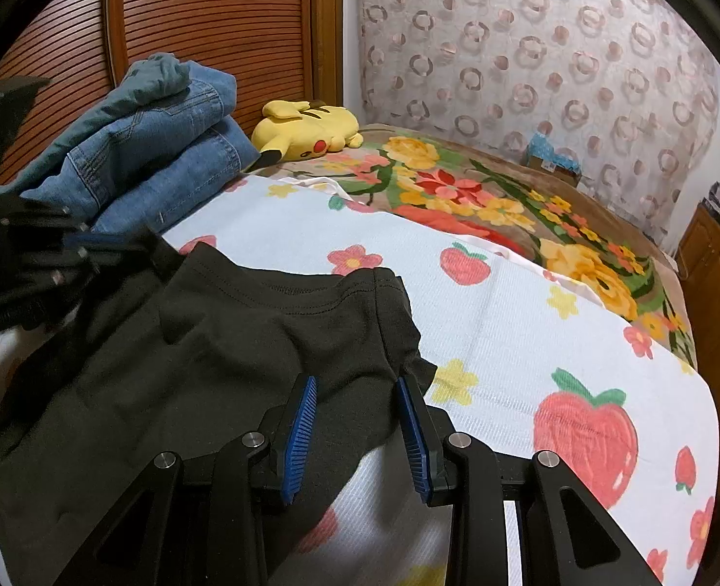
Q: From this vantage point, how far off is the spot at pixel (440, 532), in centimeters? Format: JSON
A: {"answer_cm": 8.3}
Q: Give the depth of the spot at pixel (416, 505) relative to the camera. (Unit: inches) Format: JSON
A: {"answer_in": 3.6}
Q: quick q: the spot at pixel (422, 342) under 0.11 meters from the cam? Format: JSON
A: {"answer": false}
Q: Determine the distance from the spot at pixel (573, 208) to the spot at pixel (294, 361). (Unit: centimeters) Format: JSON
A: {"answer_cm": 105.4}
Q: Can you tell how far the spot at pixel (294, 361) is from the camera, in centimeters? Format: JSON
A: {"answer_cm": 12.1}
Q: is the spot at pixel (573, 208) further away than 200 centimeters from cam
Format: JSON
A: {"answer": false}
